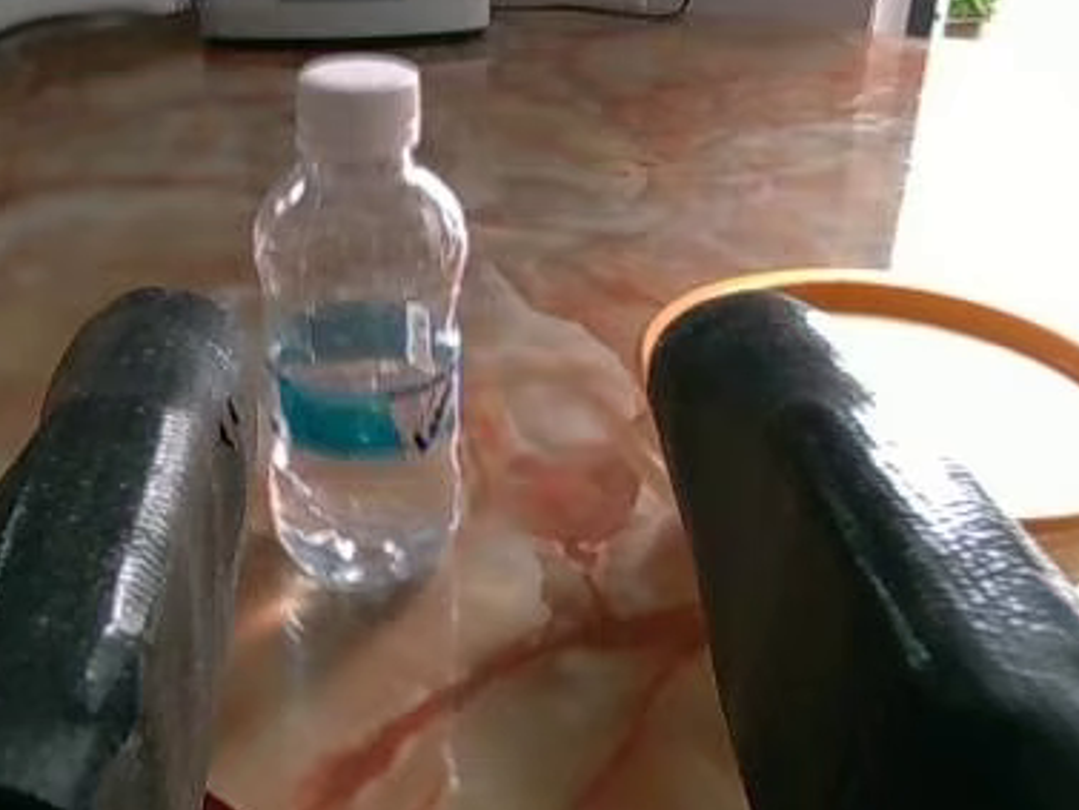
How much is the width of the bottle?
4.7 centimetres wide.
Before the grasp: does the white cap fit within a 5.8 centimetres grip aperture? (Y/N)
Y.
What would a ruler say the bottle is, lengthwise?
13.6 centimetres end to end.
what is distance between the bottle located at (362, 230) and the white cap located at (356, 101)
It comes to 3.0 centimetres.
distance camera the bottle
About 27.3 centimetres from the camera.
